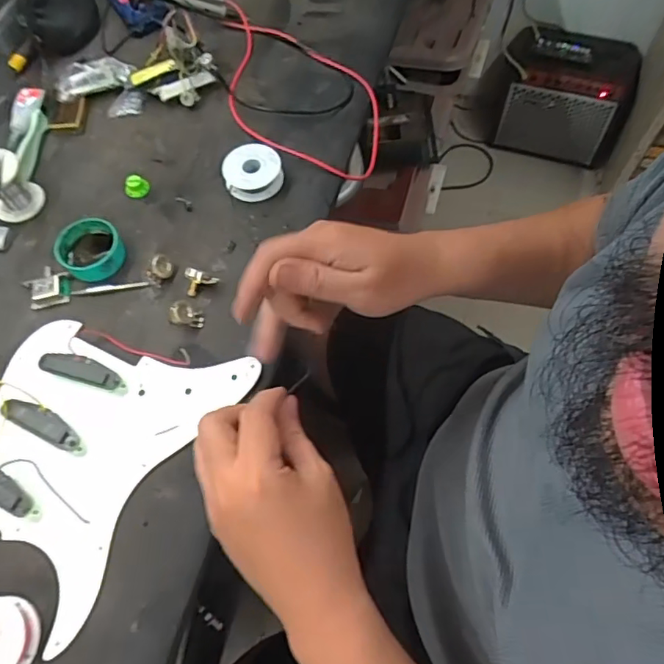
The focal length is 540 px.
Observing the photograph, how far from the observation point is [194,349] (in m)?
0.52

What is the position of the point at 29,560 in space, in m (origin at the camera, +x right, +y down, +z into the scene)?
(-0.244, 0.184, 0.438)

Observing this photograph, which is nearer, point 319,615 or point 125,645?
point 319,615

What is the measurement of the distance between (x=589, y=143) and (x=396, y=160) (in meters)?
0.78

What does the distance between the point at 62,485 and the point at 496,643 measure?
36.3 cm

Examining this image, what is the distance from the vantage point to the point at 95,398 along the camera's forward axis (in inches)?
19.38

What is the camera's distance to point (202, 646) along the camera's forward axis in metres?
0.81

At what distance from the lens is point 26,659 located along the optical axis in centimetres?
40.5

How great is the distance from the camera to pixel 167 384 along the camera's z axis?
19.67 inches

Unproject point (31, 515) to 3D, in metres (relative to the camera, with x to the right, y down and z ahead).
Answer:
(-0.248, 0.151, 0.449)

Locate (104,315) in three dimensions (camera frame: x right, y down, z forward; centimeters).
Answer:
(-22.9, -1.7, 54.7)

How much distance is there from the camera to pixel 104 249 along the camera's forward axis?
0.58 m

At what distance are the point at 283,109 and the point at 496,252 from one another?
0.34 m

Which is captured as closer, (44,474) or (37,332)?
(44,474)

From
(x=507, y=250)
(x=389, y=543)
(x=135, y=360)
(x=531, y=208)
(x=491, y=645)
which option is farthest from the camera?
(x=531, y=208)

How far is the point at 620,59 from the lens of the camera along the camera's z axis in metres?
1.41

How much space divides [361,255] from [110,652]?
351 millimetres

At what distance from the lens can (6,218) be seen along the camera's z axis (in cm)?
59.7

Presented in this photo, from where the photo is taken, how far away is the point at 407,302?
413mm

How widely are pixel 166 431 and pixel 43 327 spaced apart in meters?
0.17

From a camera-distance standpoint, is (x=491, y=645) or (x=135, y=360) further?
(x=135, y=360)

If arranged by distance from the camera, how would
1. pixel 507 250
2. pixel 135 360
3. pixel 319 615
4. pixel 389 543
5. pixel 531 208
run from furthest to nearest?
pixel 531 208 → pixel 389 543 → pixel 135 360 → pixel 507 250 → pixel 319 615

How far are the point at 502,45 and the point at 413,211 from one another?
77.5cm
